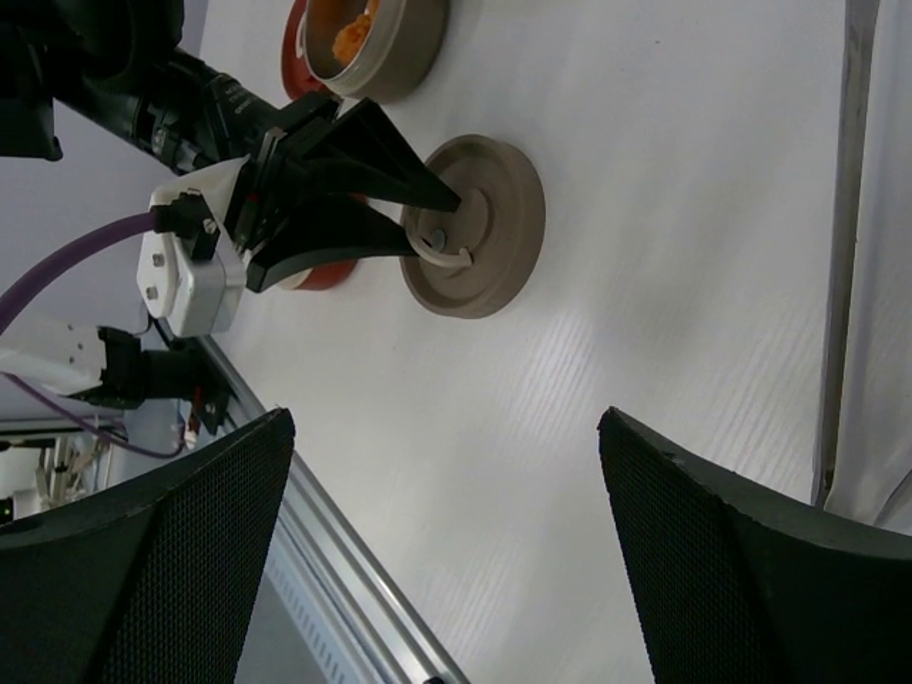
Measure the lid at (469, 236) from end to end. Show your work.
True size: about 10.9 cm
Edges: (445, 314), (499, 142)
Size in the image = sqrt((499 - 445)^2 + (314 - 142)^2) = 180 px
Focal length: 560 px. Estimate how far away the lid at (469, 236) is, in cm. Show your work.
Distance = focal length * true size / size in the image = 560 * 10.9 / 180 = 33.9 cm
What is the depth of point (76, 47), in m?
0.248
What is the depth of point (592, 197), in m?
0.301
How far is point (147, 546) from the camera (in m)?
0.079
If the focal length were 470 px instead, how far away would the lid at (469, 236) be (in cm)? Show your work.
Distance = focal length * true size / size in the image = 470 * 10.9 / 180 = 28.5 cm
